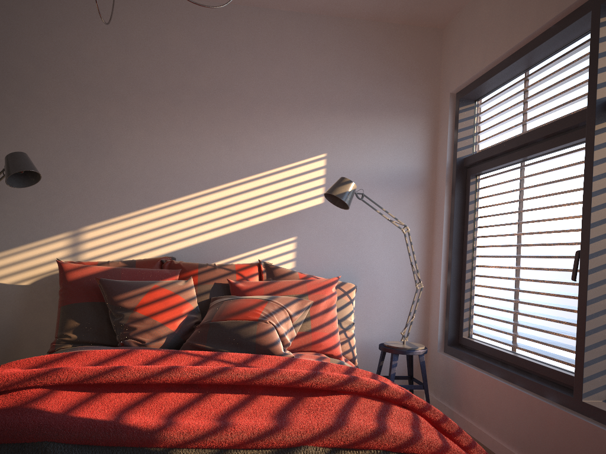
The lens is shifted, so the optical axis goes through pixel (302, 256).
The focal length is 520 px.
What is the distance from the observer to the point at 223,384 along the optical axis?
1980 mm

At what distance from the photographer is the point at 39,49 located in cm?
368

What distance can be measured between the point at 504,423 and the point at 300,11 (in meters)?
3.16

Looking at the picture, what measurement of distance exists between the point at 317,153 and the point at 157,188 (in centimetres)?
121

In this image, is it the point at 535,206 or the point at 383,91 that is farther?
the point at 383,91

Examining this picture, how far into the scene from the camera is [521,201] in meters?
3.20

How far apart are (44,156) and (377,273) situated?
2.56 metres

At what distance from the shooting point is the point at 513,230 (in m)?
3.26

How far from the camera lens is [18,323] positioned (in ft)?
12.0

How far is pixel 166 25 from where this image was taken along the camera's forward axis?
380 cm

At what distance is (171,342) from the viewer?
2930 mm

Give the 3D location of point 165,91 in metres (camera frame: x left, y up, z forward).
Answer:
(0.99, 1.20, 3.80)

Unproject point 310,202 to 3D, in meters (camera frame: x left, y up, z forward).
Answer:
(-0.06, 0.40, 3.96)

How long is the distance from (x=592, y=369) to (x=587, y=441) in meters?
0.33

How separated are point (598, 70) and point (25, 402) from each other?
8.90ft

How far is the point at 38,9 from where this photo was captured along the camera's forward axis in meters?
3.68

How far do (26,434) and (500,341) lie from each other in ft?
9.01

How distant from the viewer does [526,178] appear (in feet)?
10.3

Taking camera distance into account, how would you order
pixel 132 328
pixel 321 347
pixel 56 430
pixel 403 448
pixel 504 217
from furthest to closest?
pixel 504 217 → pixel 321 347 → pixel 132 328 → pixel 403 448 → pixel 56 430

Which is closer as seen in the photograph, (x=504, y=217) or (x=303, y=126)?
(x=504, y=217)

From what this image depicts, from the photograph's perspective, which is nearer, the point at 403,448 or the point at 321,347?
the point at 403,448

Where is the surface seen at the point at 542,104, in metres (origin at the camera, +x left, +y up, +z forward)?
(-1.38, 0.87, 3.03)

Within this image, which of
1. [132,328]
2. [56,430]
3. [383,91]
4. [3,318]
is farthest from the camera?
[383,91]
